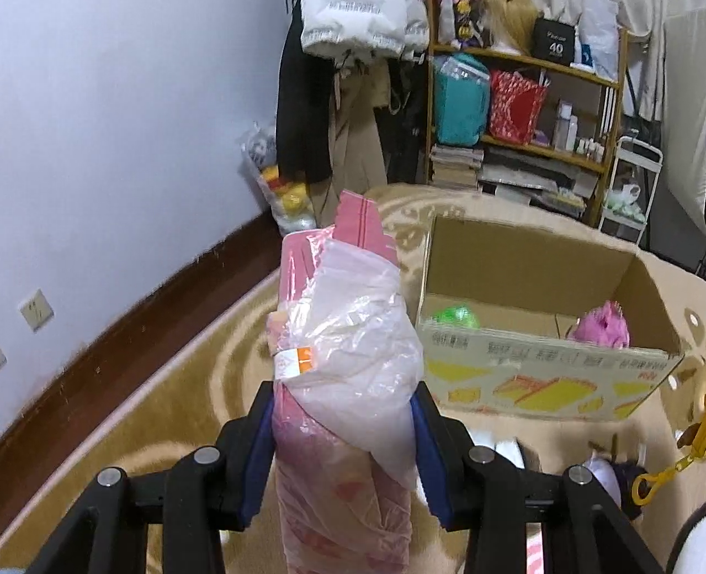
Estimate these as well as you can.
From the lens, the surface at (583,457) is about 23.0 cm away.
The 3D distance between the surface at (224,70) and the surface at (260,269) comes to 76.6 cm.
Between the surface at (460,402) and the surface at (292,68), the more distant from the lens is the surface at (292,68).
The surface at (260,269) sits 128.1 cm from the camera.
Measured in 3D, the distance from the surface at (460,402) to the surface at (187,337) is 96.6 cm.
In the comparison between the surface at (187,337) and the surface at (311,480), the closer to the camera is the surface at (311,480).
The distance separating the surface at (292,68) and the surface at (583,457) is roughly 117.4 cm.
